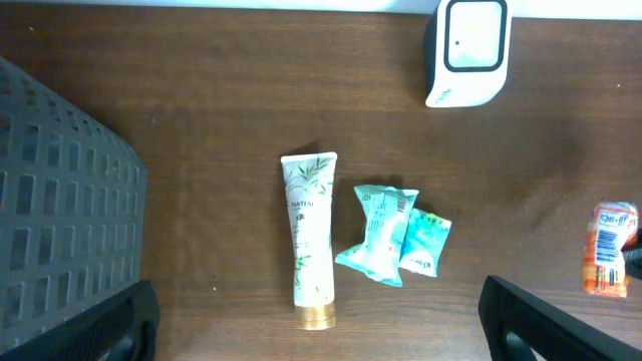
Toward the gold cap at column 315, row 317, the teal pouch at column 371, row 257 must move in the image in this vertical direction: down.
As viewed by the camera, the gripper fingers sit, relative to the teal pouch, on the left.
